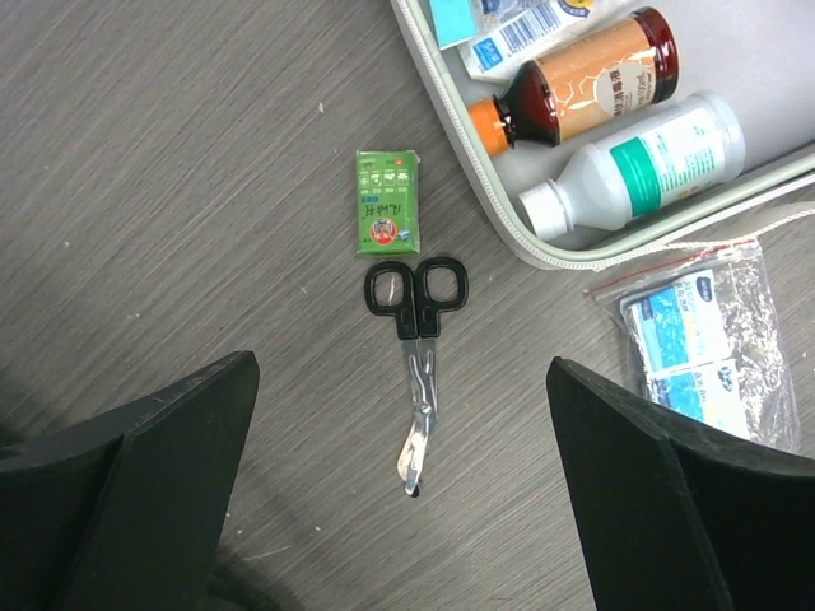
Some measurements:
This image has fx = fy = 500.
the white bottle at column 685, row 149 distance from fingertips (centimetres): 17
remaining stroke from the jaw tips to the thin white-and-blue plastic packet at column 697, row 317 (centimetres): 9
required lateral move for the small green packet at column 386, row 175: left
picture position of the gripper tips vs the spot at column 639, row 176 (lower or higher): lower
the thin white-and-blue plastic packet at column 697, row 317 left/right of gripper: right
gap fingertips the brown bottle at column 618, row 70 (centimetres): 18
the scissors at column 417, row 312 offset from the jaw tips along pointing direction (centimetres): 11
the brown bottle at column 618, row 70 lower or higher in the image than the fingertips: higher
